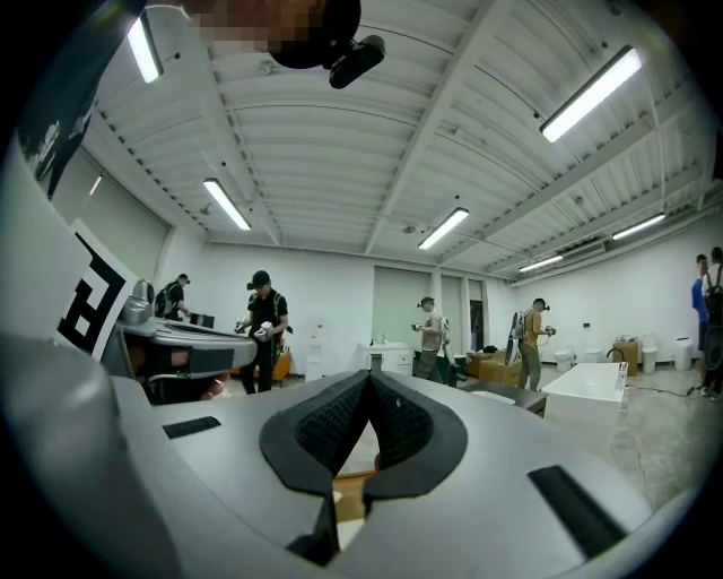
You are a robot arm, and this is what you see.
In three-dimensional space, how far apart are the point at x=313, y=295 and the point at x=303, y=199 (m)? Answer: Roughly 1.840 m in a straight line.
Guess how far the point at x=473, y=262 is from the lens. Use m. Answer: Roughly 4.016 m.
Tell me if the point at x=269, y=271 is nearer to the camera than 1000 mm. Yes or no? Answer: no
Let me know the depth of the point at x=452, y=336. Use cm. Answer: Roughly 397.5 cm from the viewpoint.
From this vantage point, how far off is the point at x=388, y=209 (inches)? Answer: 84.4 in.
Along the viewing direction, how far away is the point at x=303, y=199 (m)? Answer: Its depth is about 2.240 m.
